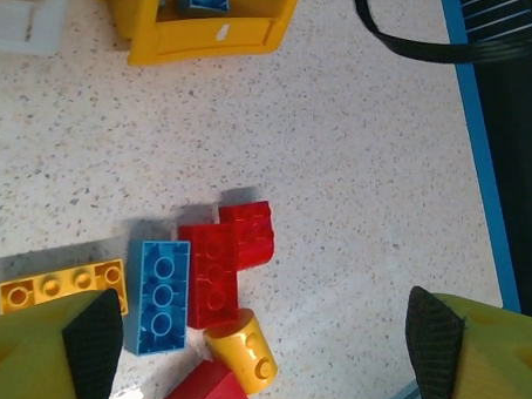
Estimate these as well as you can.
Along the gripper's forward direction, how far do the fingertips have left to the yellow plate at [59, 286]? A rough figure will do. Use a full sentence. The approach-axis offset between the TCP and the yellow plate at [59, 286] is 11 centimetres.
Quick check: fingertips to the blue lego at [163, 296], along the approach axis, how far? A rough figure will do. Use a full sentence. Measured along the approach axis, the fingertips are short of the blue lego at [163, 296] by 13 centimetres.
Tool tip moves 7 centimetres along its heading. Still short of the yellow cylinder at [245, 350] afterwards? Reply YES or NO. YES
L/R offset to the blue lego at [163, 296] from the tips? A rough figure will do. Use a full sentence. Lining my fingers up with the blue lego at [163, 296] takes a sideways move of 6 centimetres left.
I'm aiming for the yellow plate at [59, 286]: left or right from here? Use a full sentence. In this image, the yellow plate at [59, 286] sits on the gripper's left.
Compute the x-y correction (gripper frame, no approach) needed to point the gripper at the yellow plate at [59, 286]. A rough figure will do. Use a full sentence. In the gripper's own frame, pointing the fingers straight at the yellow plate at [59, 286] calls for a shift of 11 centimetres left and 10 centimetres down.
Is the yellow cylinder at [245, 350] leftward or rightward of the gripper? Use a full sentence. Relative to the gripper, the yellow cylinder at [245, 350] is on the left.
